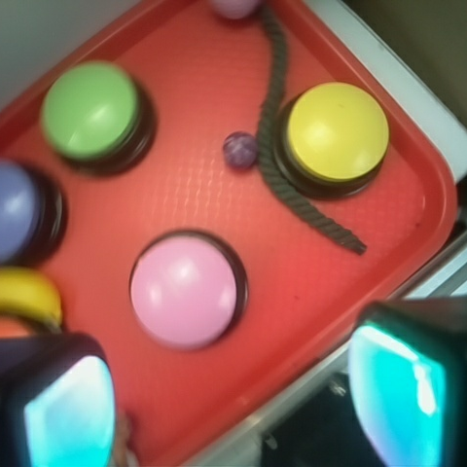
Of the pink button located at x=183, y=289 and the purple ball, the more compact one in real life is the purple ball.
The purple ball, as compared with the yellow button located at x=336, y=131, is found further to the left in the image.
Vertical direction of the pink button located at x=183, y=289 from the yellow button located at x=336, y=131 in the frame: down
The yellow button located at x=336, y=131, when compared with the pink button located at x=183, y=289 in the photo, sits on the right.
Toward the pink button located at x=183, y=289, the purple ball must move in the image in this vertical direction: down.
